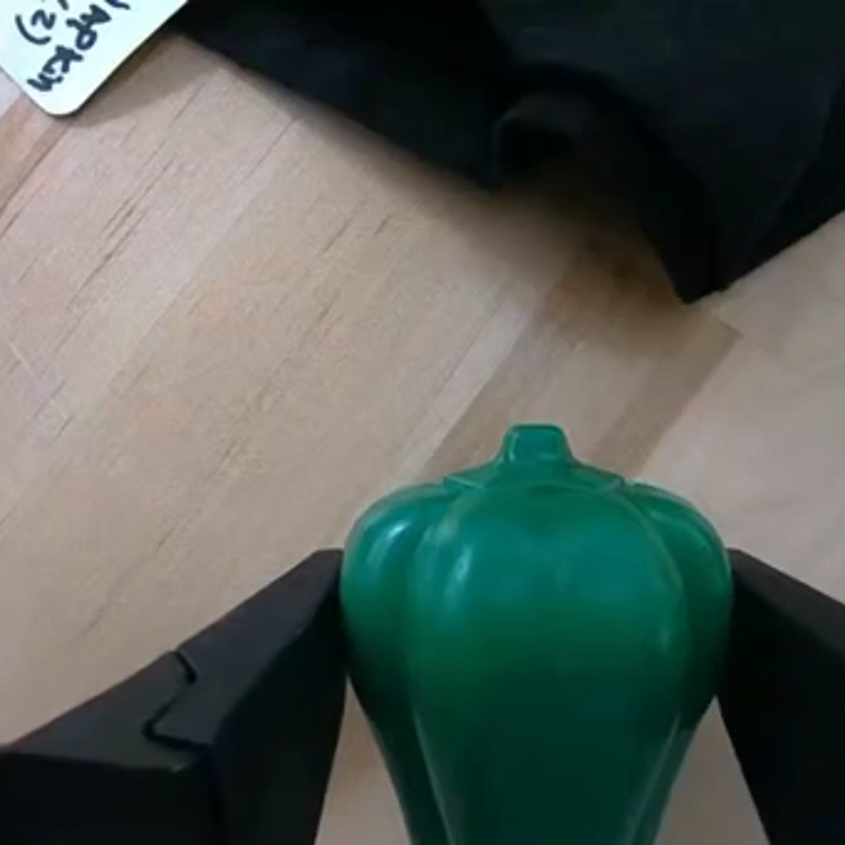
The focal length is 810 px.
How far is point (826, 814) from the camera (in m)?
0.077
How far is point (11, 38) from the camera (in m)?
0.138
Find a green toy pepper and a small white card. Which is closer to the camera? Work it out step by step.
Green toy pepper: at (538, 586), depth ≈ 8.4 cm
Small white card: at (58, 40), depth ≈ 13.6 cm
Compare the depths: 8.4 < 13.6
Closer to the camera: green toy pepper
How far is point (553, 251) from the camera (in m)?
0.137
